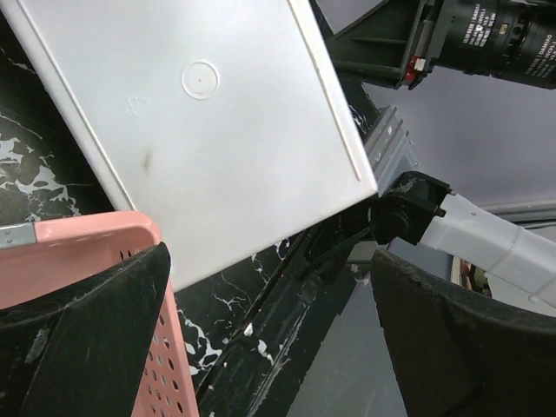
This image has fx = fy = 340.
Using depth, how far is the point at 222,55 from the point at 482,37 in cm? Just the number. 20.5
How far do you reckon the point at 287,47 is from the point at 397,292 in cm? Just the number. 20.4
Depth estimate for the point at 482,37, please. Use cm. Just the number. 26.6
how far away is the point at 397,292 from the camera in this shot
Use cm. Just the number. 11.5
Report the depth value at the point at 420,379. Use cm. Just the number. 9.8
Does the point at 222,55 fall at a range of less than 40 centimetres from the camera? Yep
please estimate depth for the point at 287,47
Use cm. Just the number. 25.1
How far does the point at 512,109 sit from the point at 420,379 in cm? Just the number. 62.9
